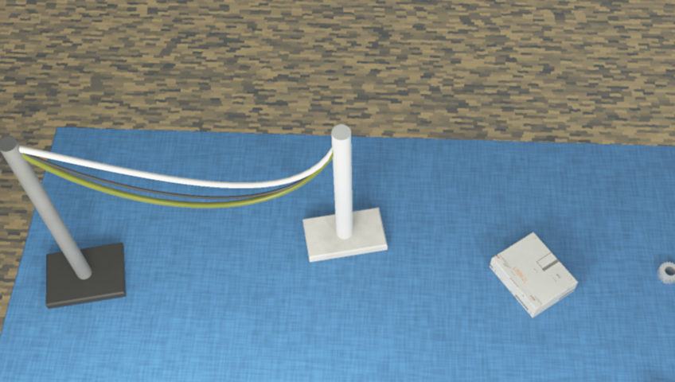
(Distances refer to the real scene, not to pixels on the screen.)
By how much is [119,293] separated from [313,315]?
0.272 m

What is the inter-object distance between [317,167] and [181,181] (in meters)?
0.170

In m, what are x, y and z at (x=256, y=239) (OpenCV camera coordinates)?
(-0.118, 0.071, 1.289)

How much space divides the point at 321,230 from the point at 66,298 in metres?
0.369

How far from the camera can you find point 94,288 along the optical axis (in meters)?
1.237

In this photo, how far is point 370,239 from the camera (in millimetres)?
1267

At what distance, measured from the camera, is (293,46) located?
2.708 metres

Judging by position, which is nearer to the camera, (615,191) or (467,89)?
(615,191)

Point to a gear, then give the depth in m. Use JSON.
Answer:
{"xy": [665, 275], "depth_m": 1.230}

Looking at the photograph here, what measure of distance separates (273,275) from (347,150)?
0.870 ft

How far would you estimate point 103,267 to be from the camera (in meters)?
1.254

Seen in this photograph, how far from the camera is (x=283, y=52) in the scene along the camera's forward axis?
8.848 feet

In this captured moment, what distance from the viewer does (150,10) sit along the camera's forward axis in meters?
2.800

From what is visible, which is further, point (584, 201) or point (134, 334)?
point (584, 201)

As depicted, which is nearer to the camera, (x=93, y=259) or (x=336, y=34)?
(x=93, y=259)

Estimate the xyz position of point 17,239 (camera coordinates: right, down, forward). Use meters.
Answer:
(-0.861, 0.129, 2.373)

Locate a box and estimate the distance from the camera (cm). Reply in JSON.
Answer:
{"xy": [532, 274], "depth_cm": 121.7}

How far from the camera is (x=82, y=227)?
1307 millimetres

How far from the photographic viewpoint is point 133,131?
1.397 metres
